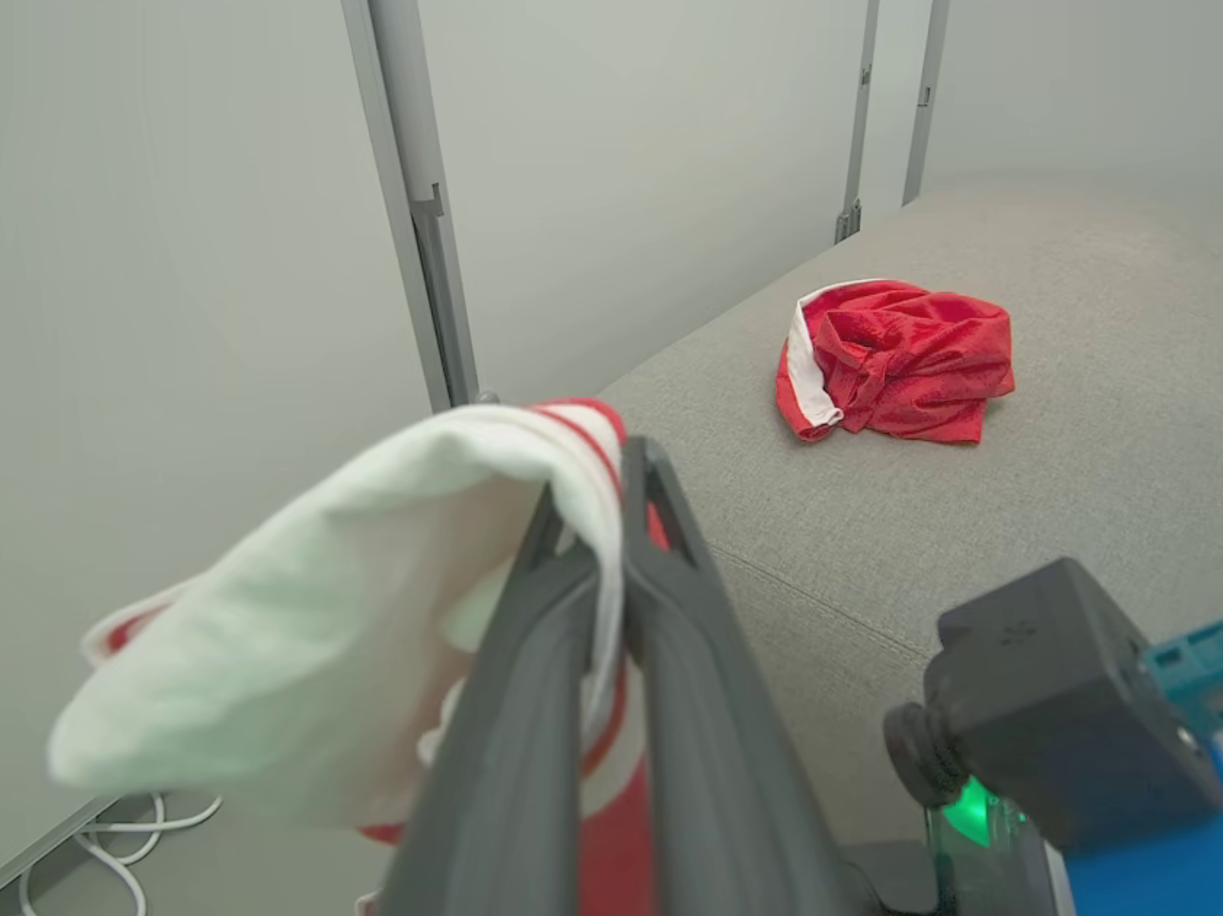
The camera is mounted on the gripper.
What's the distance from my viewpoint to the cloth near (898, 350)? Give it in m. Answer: 0.521 metres
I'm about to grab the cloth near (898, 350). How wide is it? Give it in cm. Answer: 16.9 centimetres
